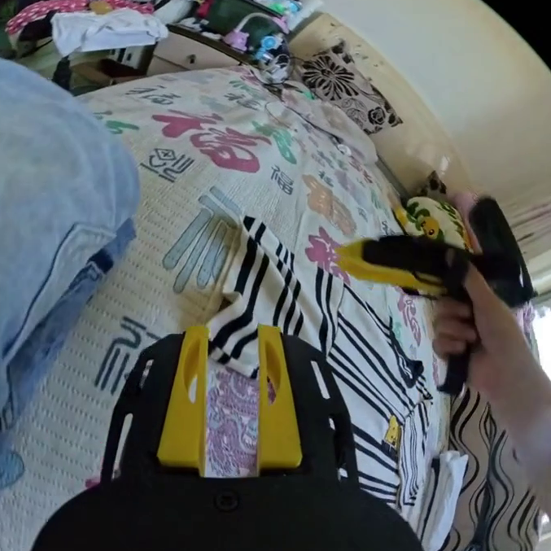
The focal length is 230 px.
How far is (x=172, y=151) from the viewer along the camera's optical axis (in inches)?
12.32

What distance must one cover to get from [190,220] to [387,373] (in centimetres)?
47.2

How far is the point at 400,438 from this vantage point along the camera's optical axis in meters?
0.387

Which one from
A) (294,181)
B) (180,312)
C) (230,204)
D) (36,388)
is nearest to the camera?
(36,388)

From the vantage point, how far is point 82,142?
8.8cm

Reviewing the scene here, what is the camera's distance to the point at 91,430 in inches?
4.58

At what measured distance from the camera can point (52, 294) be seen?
2.73 inches

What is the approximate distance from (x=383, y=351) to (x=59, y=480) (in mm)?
560

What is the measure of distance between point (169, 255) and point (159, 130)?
0.859ft

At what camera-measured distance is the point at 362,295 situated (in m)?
0.484

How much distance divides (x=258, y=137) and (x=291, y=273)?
36.1 centimetres

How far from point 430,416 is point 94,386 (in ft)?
2.818

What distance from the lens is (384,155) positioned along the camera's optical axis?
4.950 ft

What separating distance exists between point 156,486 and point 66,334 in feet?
0.535

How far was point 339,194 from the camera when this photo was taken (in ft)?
2.229

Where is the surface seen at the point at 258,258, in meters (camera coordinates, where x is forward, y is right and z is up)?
(0.310, -0.023, 0.023)

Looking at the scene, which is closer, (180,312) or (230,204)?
(180,312)

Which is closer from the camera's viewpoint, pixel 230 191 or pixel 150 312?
pixel 150 312

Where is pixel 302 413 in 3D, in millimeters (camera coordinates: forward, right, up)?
(69, 11, -46)

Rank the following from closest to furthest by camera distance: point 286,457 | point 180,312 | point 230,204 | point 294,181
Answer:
point 286,457, point 180,312, point 230,204, point 294,181

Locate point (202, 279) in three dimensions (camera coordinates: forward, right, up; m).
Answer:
(0.252, -0.083, -0.003)

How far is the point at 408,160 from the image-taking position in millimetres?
1494

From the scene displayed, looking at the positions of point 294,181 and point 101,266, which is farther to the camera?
point 294,181
